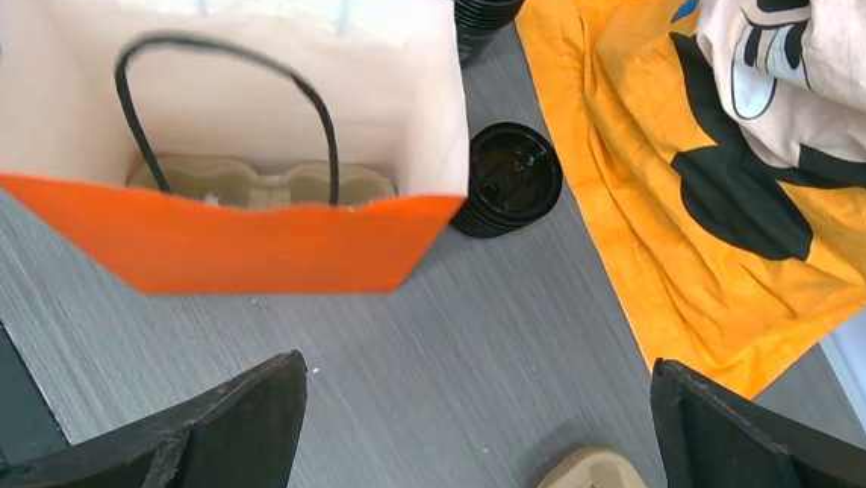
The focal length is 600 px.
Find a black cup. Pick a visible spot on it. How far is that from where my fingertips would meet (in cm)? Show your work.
Where the fingertips would meet: pixel (475, 368), depth ≈ 14.9 cm
Black cup: pixel (517, 168), depth ≈ 52.2 cm
Ahead = object depth - fingertip depth = 52.2 - 14.9 = 37.3 cm
Right of the fingertips ≈ 2.9 cm
Down from the fingertips ≈ -13.0 cm
Distance = sqrt(ahead^2 + right^2 + down^2) = sqrt(37.3^2 + 2.9^2 + (-13.0)^2) = 39.6 cm
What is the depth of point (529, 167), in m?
0.524
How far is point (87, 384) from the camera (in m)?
0.471
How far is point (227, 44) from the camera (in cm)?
35.7
